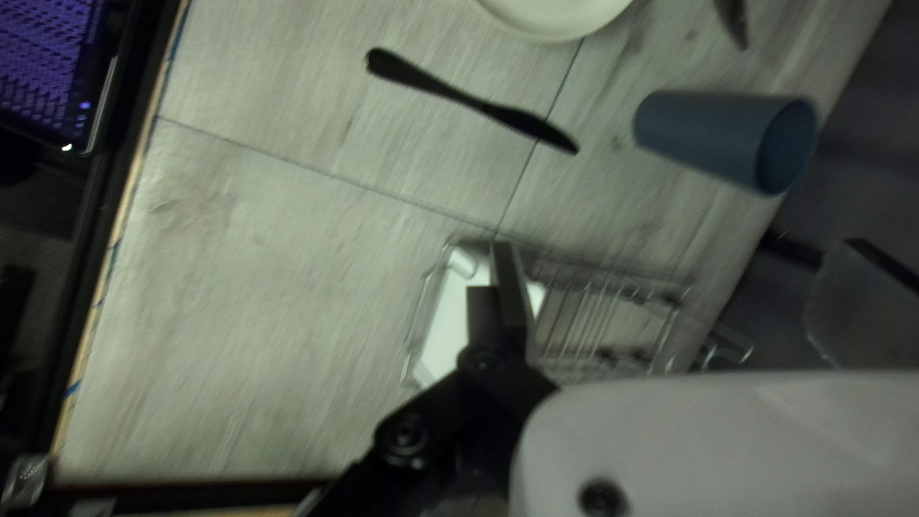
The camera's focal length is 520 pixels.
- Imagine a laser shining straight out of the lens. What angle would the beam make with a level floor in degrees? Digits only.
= 52
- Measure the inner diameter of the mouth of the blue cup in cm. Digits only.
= 8
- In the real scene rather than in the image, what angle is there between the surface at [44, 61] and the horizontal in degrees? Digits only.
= 29
